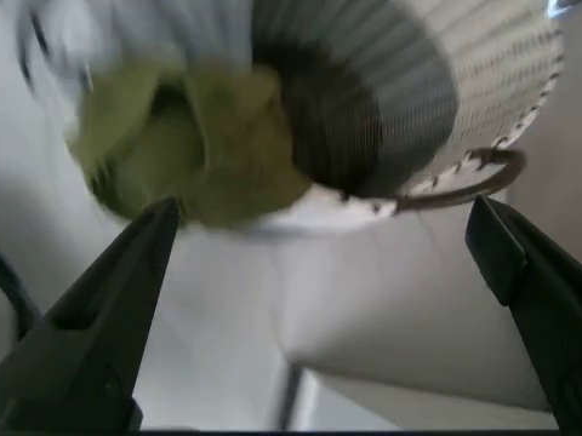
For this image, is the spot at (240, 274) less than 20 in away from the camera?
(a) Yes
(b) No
(b)
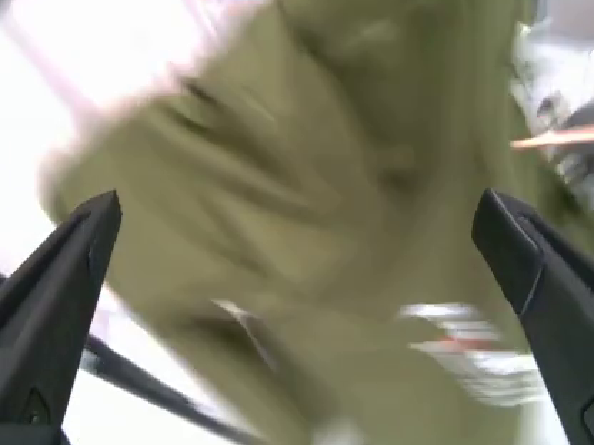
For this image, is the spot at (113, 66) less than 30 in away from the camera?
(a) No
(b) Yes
(a)
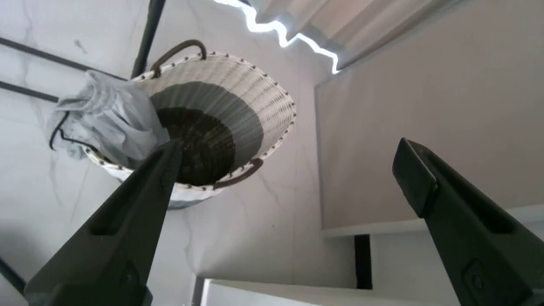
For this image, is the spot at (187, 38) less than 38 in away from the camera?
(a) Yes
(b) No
(b)
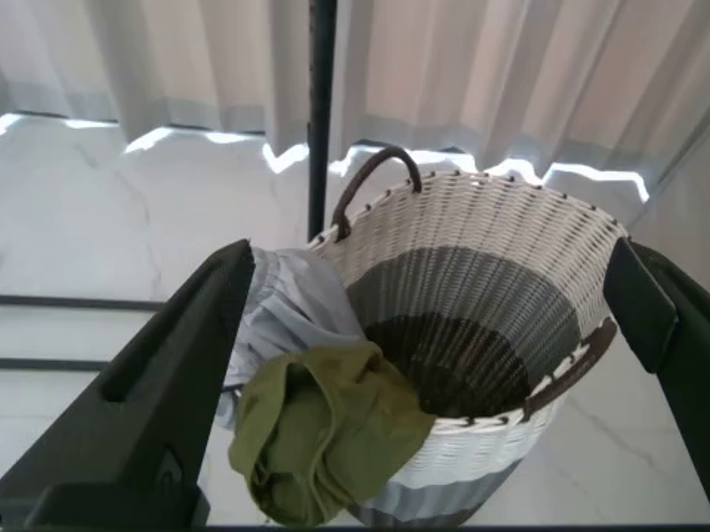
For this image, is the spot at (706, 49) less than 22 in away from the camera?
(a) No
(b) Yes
(a)
